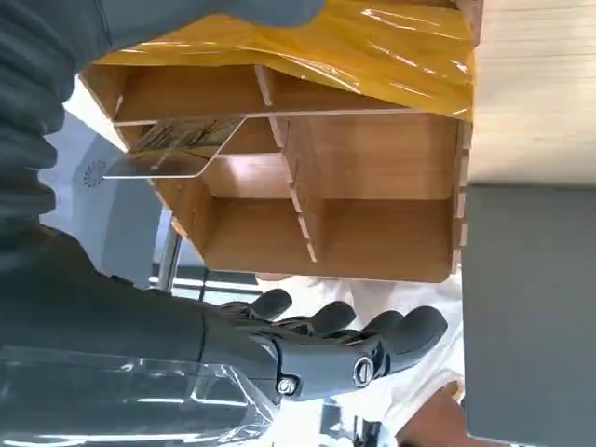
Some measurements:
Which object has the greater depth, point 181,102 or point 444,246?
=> point 444,246
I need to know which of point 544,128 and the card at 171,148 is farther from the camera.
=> point 544,128
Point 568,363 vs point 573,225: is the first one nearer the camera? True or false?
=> true
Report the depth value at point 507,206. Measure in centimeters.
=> 40.1
